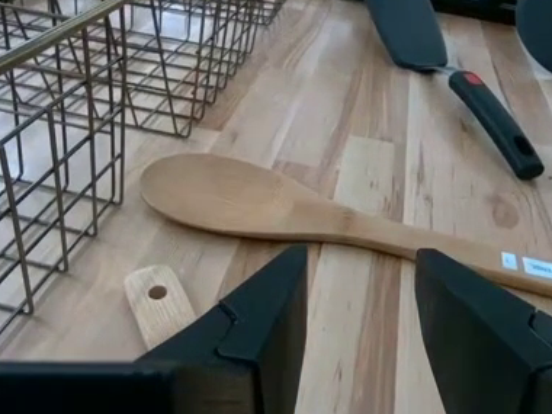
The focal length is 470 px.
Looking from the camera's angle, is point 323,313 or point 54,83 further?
point 54,83

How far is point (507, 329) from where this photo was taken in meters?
0.066

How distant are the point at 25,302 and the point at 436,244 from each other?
8.39 inches

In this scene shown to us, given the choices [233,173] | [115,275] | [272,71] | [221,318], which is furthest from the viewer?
[272,71]

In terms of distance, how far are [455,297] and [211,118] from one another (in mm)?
315

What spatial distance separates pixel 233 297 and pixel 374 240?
7.85 inches

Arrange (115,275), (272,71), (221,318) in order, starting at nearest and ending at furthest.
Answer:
(221,318), (115,275), (272,71)

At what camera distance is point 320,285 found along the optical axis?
0.250 m

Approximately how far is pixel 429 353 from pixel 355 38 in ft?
1.618

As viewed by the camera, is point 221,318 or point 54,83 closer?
point 221,318

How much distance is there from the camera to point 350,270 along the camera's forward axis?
260mm

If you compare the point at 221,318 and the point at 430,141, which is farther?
the point at 430,141

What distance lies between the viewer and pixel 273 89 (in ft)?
1.362

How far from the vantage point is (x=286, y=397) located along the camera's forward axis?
7.9cm

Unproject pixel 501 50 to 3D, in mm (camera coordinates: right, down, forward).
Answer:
(273, -190, 539)

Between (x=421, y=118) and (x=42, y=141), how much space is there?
0.291 meters

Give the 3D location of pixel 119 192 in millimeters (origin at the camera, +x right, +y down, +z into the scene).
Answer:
(-92, -9, 288)

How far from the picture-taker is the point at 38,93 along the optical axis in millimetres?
375

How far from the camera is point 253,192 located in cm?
29.3

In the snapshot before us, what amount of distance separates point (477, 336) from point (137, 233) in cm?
22.7

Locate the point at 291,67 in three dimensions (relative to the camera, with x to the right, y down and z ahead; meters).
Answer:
(0.016, -0.135, 0.452)

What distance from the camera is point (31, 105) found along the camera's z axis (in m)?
0.360

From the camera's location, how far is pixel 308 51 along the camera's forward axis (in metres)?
0.487
